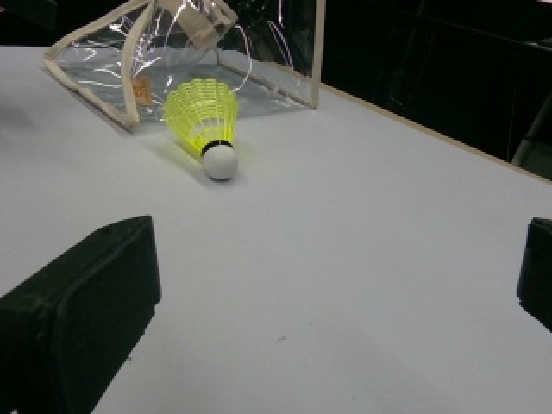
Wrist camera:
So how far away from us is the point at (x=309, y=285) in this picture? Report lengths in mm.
Close to 212 millimetres.

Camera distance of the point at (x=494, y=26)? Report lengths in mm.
I'd estimate 1324 millimetres.

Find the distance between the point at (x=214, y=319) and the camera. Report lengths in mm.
Approximately 183 millimetres.

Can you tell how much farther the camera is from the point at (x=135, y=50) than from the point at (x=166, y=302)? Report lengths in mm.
It's 188 millimetres farther away.

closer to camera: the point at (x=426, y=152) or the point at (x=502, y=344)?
The point at (x=502, y=344) sits closer.

